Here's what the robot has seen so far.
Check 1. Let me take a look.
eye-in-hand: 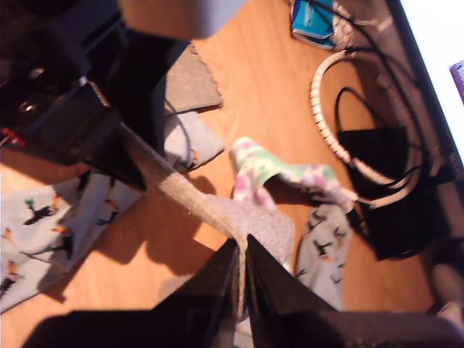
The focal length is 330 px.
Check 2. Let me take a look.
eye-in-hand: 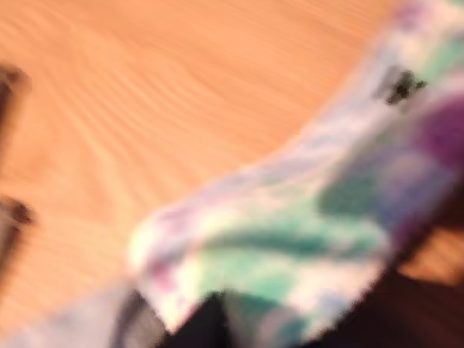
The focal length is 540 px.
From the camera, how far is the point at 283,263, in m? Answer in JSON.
{"answer_m": 0.112}
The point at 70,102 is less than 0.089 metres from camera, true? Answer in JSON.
{"answer": false}
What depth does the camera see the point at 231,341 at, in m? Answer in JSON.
{"answer_m": 0.107}
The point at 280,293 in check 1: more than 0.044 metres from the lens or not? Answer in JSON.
{"answer": true}
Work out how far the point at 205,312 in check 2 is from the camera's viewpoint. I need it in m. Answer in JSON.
{"answer_m": 0.115}
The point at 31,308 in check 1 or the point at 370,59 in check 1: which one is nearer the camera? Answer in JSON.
{"answer": "point at 31,308 in check 1"}
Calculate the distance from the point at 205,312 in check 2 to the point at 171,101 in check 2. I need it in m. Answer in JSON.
{"answer_m": 0.094}
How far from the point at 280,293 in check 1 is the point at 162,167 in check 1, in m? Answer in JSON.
{"answer_m": 0.087}
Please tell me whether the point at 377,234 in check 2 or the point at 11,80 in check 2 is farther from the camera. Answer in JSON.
{"answer": "point at 11,80 in check 2"}
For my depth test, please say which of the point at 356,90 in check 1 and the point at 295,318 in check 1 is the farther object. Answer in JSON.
{"answer": "point at 356,90 in check 1"}
